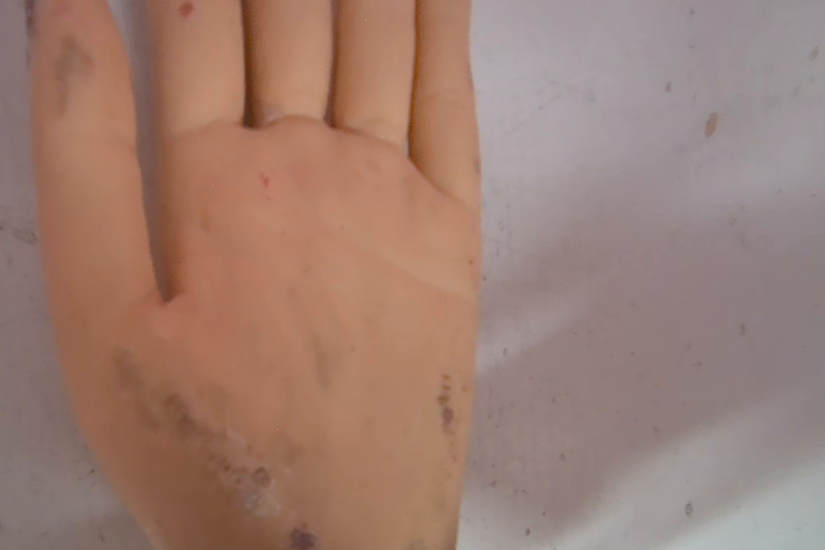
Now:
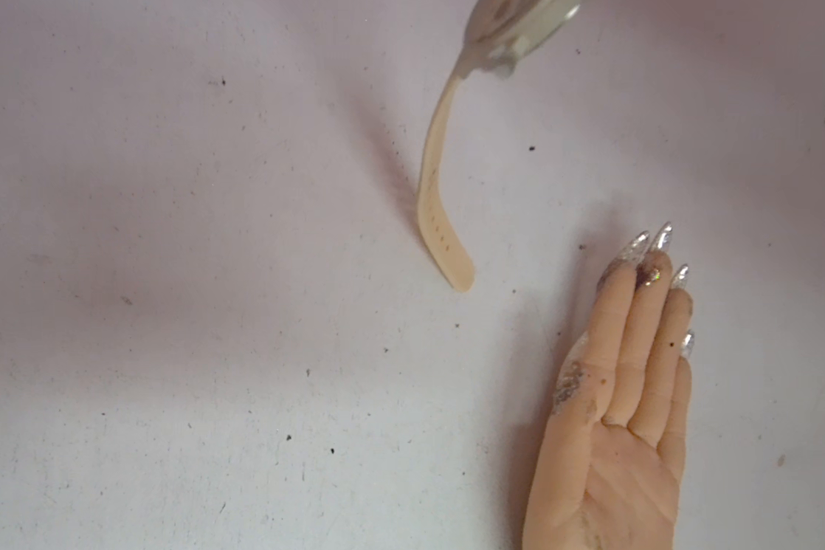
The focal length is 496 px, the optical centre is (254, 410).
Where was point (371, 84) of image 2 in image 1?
out of view
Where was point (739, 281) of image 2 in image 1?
out of view
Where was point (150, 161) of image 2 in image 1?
out of view
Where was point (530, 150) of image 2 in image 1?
out of view
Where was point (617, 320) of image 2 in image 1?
out of view
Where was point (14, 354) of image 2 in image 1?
out of view
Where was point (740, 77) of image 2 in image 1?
out of view
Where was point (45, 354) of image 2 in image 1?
out of view
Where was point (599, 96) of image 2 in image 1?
out of view
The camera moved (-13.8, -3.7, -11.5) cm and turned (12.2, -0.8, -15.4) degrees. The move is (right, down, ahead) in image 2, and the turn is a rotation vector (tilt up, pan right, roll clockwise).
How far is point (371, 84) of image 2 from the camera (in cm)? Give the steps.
Match in image 1: out of view, so can't triangulate
Depth by eye ~ 18.8 cm
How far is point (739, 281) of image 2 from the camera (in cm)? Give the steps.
Match in image 1: out of view, so can't triangulate
Depth by eye ~ 26.6 cm
